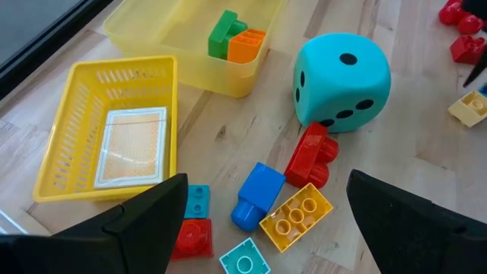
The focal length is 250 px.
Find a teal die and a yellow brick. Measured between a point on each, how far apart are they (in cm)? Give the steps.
Teal die: at (342, 71), depth ≈ 23.1 cm
Yellow brick: at (300, 213), depth ≈ 22.6 cm
Difference across the image ≈ 13.8 cm
Depth difference = 23.1 - 22.6 = 0.5 cm
Straight-line distance = sqrt(difference across the image^2 + depth difference^2) = sqrt(13.8^2 + 0.5^2) = 13.8 cm
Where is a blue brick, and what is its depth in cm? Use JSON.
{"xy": [242, 261], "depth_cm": 20.7}
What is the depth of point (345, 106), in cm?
24.2
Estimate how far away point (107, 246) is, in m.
0.055
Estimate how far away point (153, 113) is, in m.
0.272
